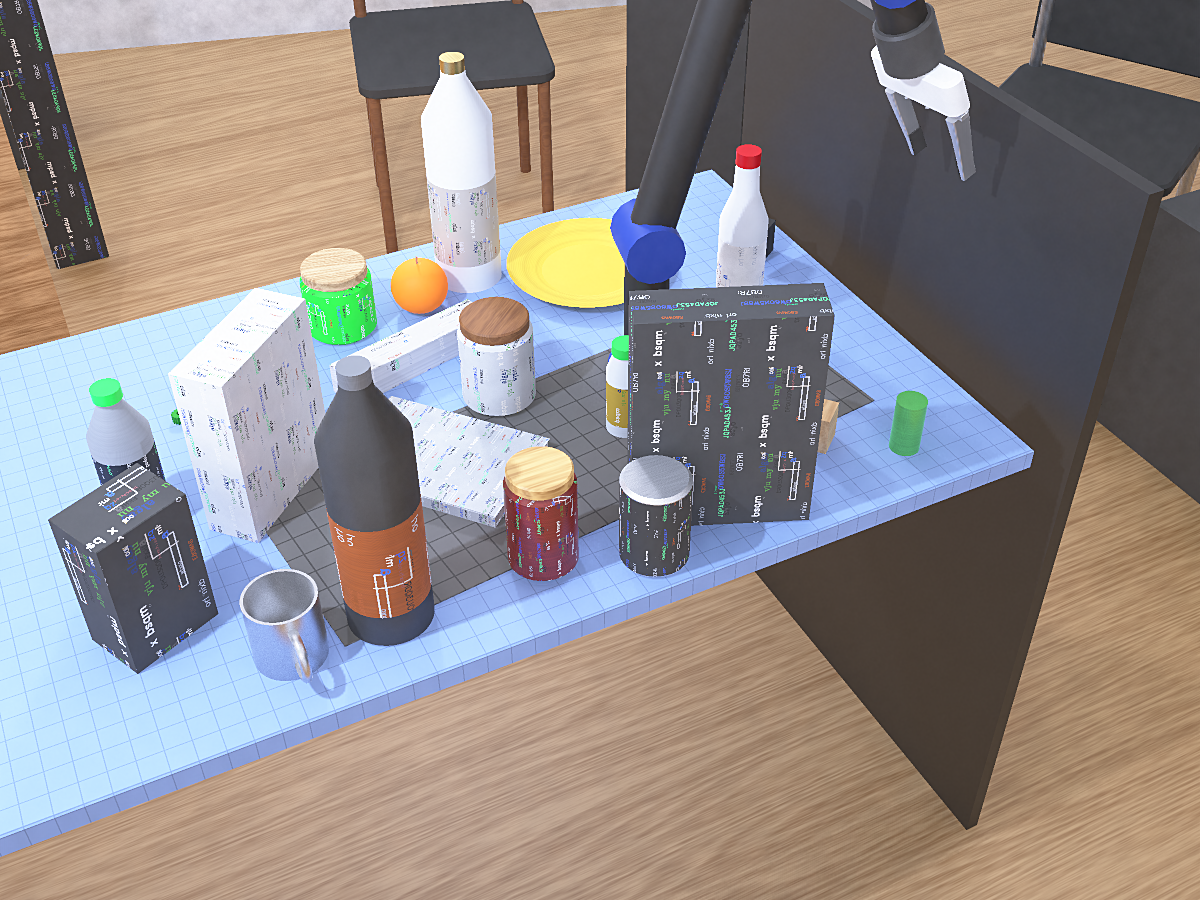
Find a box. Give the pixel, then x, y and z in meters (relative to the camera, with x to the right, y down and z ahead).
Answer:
(732, 393), at (0.131, -0.056, 1.357)

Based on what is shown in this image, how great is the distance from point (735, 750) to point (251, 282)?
5.621 ft

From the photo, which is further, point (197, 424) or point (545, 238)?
point (545, 238)

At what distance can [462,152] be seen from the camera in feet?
5.53

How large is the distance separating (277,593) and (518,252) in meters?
0.70

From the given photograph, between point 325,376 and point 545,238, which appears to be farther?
point 545,238

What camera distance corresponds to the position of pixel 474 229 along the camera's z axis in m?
1.76

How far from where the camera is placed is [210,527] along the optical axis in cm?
147.2

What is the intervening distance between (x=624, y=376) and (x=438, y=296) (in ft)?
1.12

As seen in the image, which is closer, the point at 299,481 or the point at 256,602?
the point at 256,602

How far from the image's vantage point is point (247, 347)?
4.492ft

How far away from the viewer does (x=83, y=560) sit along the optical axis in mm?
1247

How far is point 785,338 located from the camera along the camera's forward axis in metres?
1.32

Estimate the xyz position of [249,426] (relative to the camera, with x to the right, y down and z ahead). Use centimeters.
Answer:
(-35.5, -2.4, 138.7)

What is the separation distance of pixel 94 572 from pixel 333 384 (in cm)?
46.7

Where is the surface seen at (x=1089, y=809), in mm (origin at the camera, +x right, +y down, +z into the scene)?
(754, 554, 2108)

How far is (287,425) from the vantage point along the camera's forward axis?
1460 millimetres

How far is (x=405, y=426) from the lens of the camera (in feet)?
4.01

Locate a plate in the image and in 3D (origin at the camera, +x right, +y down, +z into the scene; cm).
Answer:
(569,263), at (-4.2, -25.4, 186.4)
